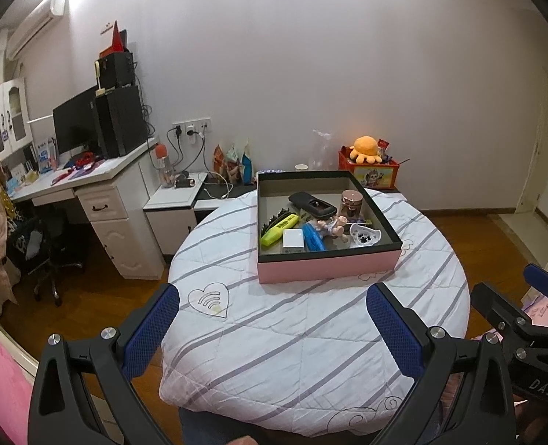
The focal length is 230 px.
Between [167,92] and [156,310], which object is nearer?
[156,310]

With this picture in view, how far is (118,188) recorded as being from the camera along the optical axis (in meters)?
0.88

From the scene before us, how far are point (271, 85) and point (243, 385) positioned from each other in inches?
51.43

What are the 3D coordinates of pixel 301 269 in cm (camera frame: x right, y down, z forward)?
(4.1, 7.0, 33.0)

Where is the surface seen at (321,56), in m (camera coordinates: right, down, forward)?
(0.272, -0.924, 0.996)

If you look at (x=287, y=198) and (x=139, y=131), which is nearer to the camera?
(x=287, y=198)

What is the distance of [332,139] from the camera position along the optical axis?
1.28 meters

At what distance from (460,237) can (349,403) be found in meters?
1.93

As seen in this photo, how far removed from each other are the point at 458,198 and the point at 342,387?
2.13 metres

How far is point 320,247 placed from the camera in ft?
1.23

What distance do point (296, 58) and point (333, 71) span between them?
227mm

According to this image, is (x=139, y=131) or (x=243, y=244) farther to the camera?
(x=139, y=131)

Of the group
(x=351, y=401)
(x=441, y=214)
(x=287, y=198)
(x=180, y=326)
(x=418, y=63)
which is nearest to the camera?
(x=351, y=401)

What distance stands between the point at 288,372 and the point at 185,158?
1386 millimetres

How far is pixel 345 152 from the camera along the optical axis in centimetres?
125.3

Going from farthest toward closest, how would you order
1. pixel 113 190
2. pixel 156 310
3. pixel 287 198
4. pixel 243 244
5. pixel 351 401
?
1. pixel 113 190
2. pixel 287 198
3. pixel 243 244
4. pixel 351 401
5. pixel 156 310

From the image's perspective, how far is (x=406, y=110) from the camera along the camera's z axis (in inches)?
45.25

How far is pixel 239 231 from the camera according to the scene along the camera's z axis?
45.5 cm

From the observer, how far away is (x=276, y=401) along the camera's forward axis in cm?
19.8

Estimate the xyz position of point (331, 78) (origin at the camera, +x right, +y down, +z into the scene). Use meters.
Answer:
(0.328, -0.820, 1.070)

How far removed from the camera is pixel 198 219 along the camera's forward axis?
3.847ft

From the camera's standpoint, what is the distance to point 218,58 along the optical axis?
99.4 centimetres

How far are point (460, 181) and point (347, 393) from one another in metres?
2.05
